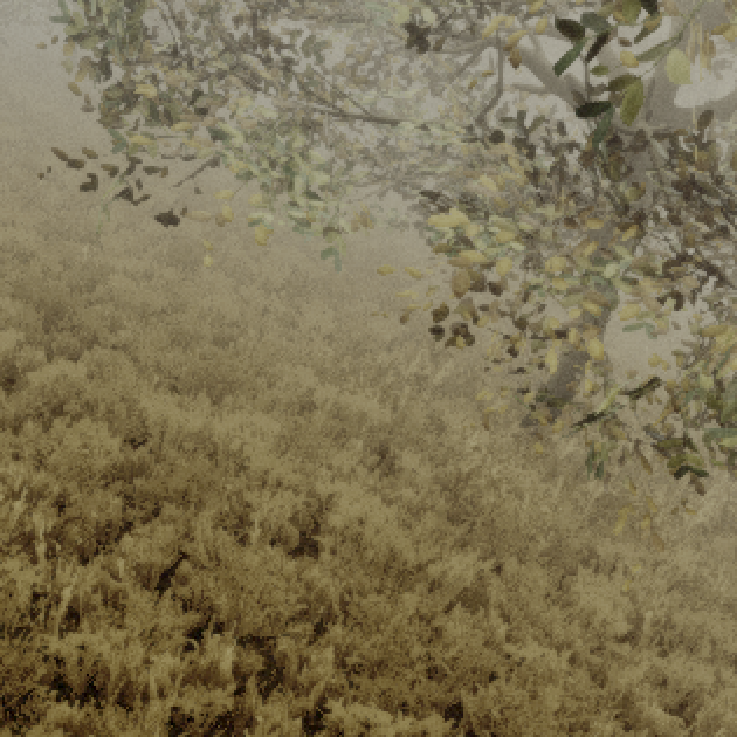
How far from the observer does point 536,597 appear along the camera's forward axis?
618 centimetres

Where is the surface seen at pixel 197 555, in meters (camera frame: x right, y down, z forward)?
(-1.21, 1.35, 5.29)

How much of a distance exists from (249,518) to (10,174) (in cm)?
968

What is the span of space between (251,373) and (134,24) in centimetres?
375

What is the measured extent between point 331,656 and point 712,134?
24.1 feet

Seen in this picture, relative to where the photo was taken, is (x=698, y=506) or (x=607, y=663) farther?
(x=698, y=506)

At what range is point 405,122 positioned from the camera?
8.00 m

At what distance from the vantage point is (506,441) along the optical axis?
9.13m

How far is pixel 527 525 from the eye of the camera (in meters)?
6.98

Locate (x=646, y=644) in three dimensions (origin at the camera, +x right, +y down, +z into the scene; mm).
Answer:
(2403, 2393, 6382)

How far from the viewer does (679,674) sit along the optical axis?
5.89m

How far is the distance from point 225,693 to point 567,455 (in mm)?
6467

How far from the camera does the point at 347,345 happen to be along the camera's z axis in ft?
36.6

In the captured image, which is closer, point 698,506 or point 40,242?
point 698,506

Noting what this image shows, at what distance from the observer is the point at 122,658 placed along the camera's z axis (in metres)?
4.40

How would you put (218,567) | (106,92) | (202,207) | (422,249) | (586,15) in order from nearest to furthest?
(586,15) → (218,567) → (106,92) → (202,207) → (422,249)

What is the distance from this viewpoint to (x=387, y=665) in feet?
17.1

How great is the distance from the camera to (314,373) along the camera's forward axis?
958 cm

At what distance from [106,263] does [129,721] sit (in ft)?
25.3

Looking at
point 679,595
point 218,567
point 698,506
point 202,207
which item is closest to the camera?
point 218,567

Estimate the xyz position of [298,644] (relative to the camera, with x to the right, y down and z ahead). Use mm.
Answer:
(-486, 1935, 5159)

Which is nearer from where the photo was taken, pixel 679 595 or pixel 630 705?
pixel 630 705
